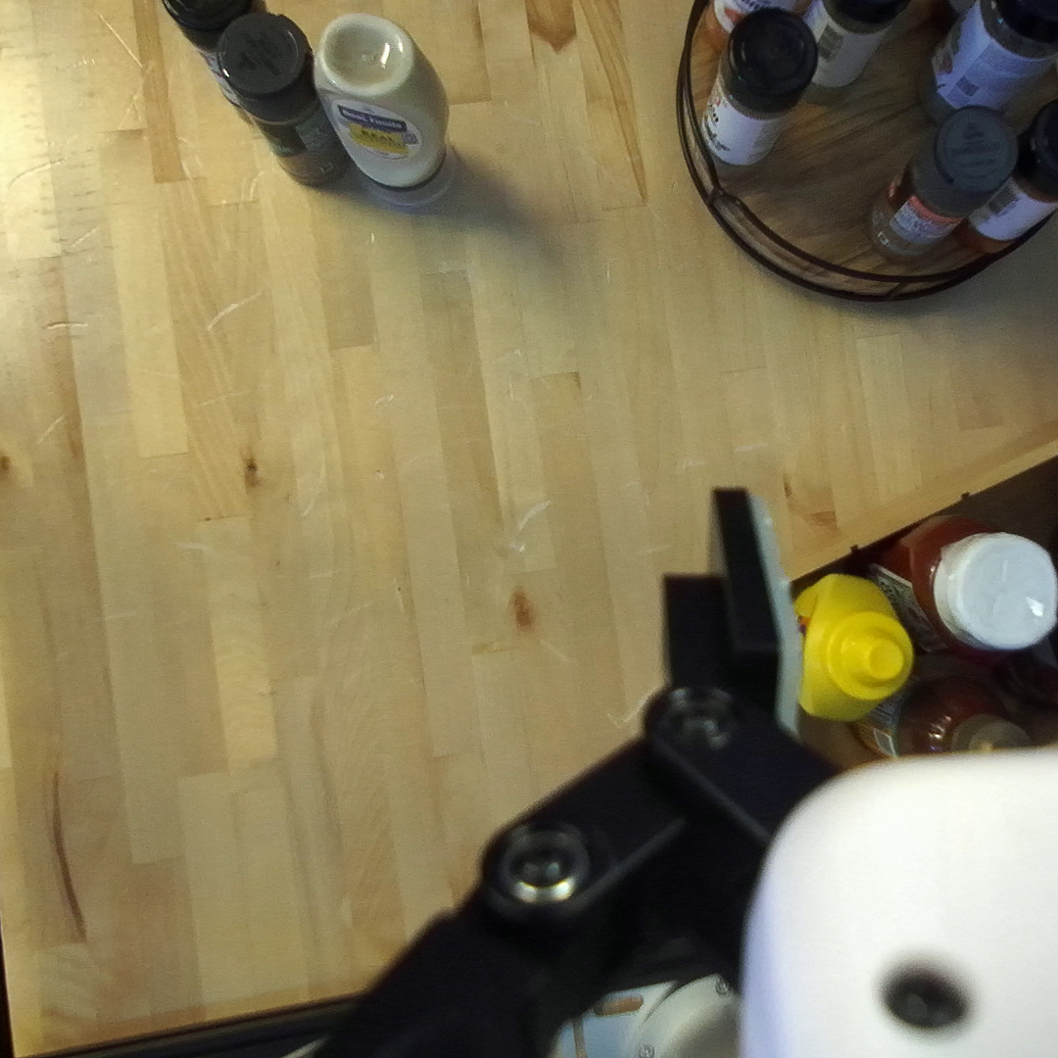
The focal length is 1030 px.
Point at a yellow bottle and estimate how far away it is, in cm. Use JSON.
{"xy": [855, 651], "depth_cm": 45.8}
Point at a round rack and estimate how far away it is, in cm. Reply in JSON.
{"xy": [790, 204], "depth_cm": 59.7}
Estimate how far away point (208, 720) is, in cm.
57.7
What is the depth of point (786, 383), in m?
0.616
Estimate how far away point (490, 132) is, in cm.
61.0
